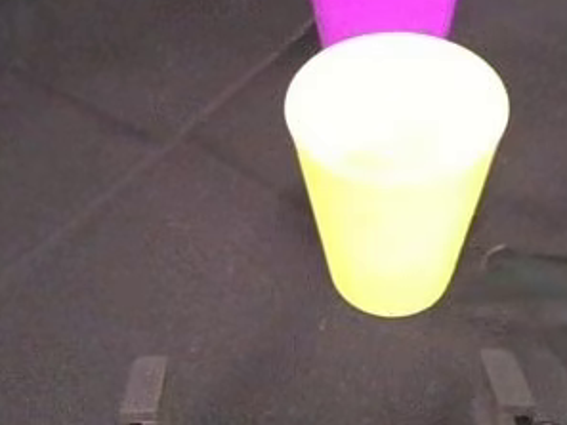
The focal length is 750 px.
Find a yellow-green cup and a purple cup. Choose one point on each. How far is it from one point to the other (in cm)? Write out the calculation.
Yellow-green cup: pixel (396, 115), depth ~ 25.1 cm
Purple cup: pixel (354, 8), depth ~ 27.3 cm
Difference in the image plane ~ 4.1 cm
Depth difference = 27.3 - 25.1 = 2.2 cm
Distance = sqrt(difference in the image plane**2 + depth difference**2) = sqrt(4.1**2 + 2.2**2) = 4.7 cm
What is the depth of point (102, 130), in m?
0.343
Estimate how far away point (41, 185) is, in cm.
32.1
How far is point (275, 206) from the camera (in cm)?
30.2
